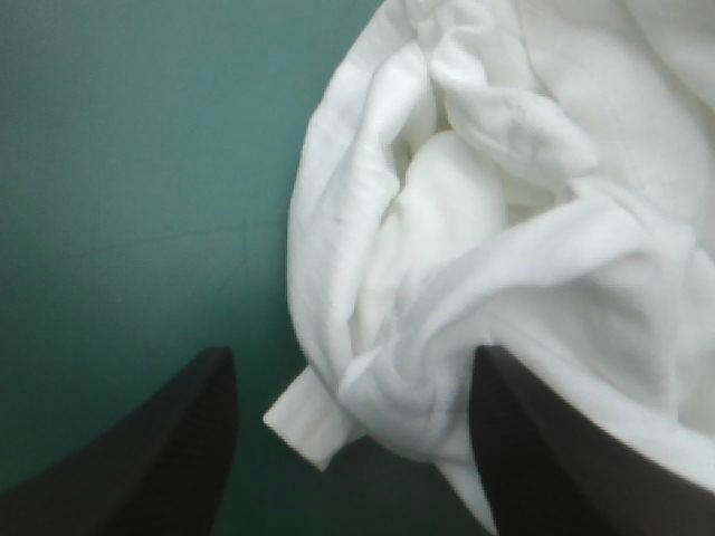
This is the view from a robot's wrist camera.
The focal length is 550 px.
**Question:** distance from camera to the point at (x=84, y=264)?
A) 2.2in
B) 7.5in
C) 3.3in
D) 5.0in
**Answer:** B)

**Question:** From where this photo was taken, how far away is the point at (x=115, y=51)?
A) 8.1in
B) 1.9in
C) 3.9in
D) 16.6in
**Answer:** A)

**Question:** Is it the case that the point at (x=378, y=222) is closer to the camera than the point at (x=554, y=451)?
A) Yes
B) No
**Answer:** B)

**Question:** How far does the camera sit from the point at (x=151, y=427)?
A) 3.3in
B) 1.7in
C) 0.9in
D) 0.5in
**Answer:** A)

**Question:** If I'm looking through this camera, how far away is the point at (x=382, y=430)?
A) 7.2in
B) 5.1in
C) 10.2in
D) 14.5in
**Answer:** B)

